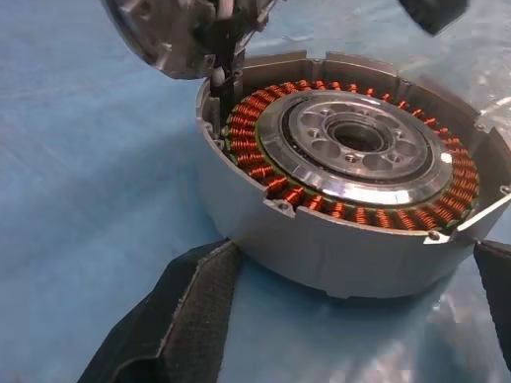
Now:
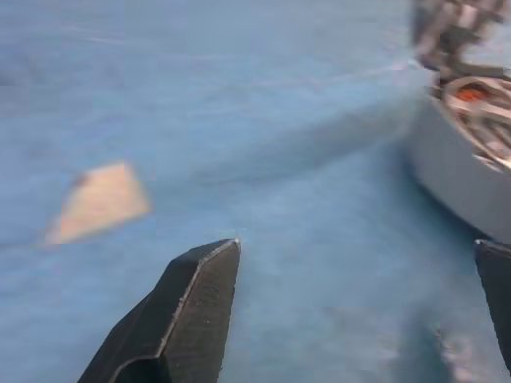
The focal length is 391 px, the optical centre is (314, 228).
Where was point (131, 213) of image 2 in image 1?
out of view
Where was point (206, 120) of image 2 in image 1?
out of view
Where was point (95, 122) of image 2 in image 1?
out of view
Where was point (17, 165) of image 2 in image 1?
out of view
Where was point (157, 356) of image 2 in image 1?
on the gripper
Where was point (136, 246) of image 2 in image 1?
out of view
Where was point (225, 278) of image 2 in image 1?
on the gripper
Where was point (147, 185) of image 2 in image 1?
out of view
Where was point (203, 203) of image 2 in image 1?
out of view
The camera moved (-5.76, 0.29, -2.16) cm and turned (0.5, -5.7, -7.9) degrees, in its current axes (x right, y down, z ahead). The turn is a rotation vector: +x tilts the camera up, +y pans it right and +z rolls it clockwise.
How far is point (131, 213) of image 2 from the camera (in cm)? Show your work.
Same point in image 1: out of view, so can't triangulate
Estimated depth: about 11.8 cm
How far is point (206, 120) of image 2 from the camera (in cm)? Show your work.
Same point in image 1: out of view, so can't triangulate
Estimated depth: about 15.6 cm
